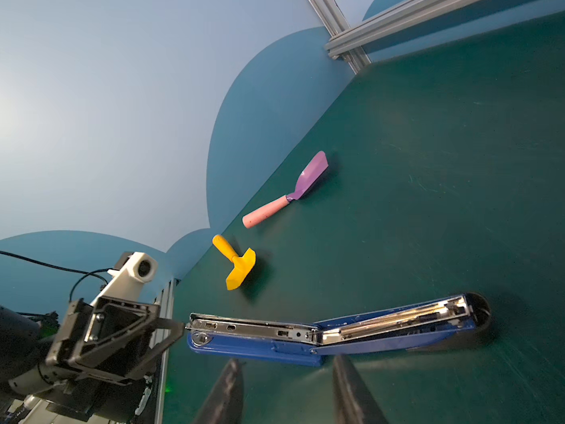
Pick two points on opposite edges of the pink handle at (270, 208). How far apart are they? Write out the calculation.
Real span ~ 9.8 cm
Endpoints: (243, 224), (287, 199)
Span in pixels = sqrt((287 - 243)**2 + (224 - 199)**2) = 51 px
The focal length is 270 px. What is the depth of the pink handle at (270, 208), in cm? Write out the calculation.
Depth = focal length * real span / span in pixels = 270 * 9.8 / 51 = 51.9 cm
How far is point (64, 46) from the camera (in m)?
0.521
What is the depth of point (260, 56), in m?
0.633
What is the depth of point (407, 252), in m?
0.268
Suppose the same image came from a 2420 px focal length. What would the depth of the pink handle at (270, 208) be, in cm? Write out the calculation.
Depth = focal length * real span / span in pixels = 2420 * 9.8 / 51 = 465.0 cm
